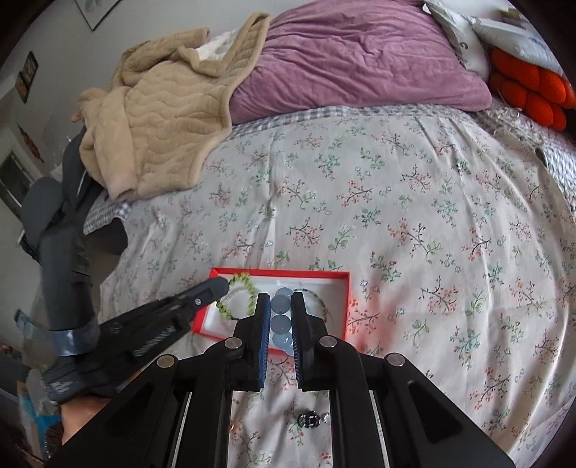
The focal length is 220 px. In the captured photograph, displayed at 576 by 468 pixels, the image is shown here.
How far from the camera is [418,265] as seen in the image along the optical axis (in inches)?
9.98

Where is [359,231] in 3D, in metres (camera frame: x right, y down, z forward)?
(0.113, -0.017, 0.311)

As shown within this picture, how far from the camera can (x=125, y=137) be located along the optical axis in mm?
579

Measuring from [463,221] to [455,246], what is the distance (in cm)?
4.8

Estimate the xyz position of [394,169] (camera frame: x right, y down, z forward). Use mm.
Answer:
(194, -128, 334)

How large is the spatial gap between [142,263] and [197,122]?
42.5 cm

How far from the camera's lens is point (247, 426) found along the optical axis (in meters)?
0.20

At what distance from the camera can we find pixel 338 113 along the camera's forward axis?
44.7cm

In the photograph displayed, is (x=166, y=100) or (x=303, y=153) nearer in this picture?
(x=303, y=153)

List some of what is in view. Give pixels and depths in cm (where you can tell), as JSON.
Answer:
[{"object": "green bead bracelet", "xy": [240, 298]}, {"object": "red box", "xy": [342, 306], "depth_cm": 22.6}, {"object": "flowered bedspread", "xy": [414, 202], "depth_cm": 30.0}]

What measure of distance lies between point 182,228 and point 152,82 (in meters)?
0.68

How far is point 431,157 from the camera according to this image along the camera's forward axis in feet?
1.01

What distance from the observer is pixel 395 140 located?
346mm

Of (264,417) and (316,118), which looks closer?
(264,417)

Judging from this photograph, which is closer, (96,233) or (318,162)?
(318,162)

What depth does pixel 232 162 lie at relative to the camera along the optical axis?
46.7cm

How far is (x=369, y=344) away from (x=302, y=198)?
0.26 meters

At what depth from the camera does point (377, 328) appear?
23.4 centimetres
